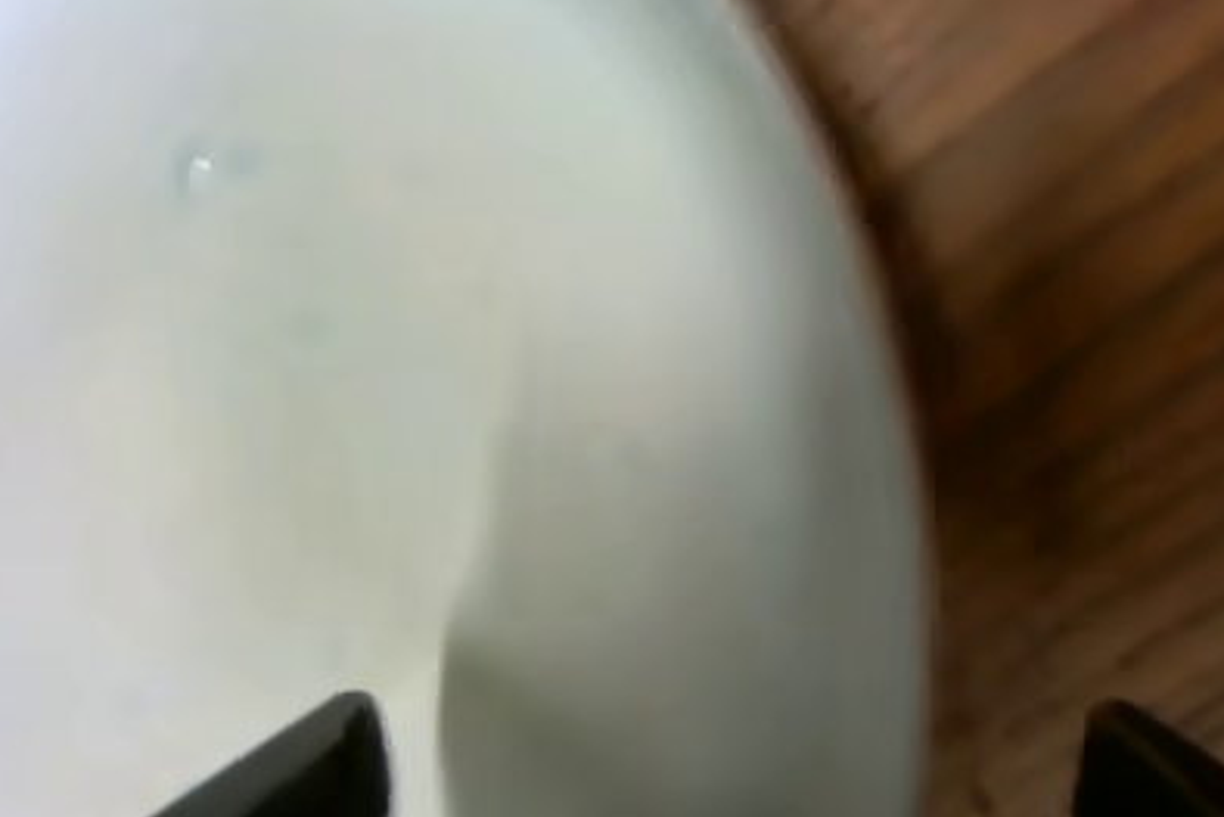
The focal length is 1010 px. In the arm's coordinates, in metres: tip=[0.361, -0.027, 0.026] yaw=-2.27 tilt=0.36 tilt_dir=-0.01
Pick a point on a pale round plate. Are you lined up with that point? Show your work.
Pale round plate: pixel (318, 368)
Going straight down, the gripper lands at: (771, 655)
Error right in the image ≈ -0.056 m
Error up in the image ≈ 0.033 m
Image right, in the arm's axes = (cos(yaw), sin(yaw)) = (cos(-2.27), sin(-2.27)) = (-0.644, -0.765)
Image up, in the arm's axes = (-sin(yaw), cos(yaw)) = (0.765, -0.644)
Move = error right * image right + error up * image up = -0.056 * (-0.644, -0.765) + 0.033 * (0.765, -0.644) = (0.061, 0.022) m
Target = tip + move = (0.361, -0.027) + (0.061, 0.022) = (0.422, -0.005) m
Length of the move = sqrt(0.061^2 + 0.022^2) = 0.065 m
Lined up (within 0.02 m)? 0.065 >= 0.02, so no
